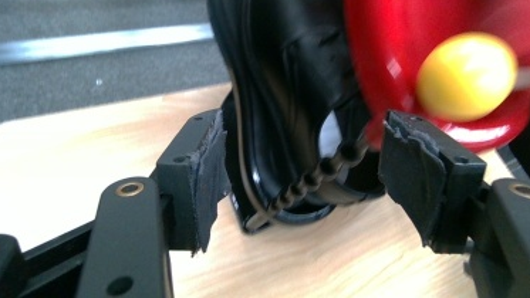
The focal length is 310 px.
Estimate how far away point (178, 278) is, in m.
0.356
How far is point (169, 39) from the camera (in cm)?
129.6
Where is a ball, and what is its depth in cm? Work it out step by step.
Position in the image: (466, 77)
Edge pixels: (436, 47), (497, 107)
Apparent size = √((497 − 436)² + (107 − 47)²) = 86 px
Actual size ≈ 3.2 cm
Distance = focal length × actual size ÷ apparent size = 310 × 3.2 ÷ 86 = 11.5 cm
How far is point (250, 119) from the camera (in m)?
0.297
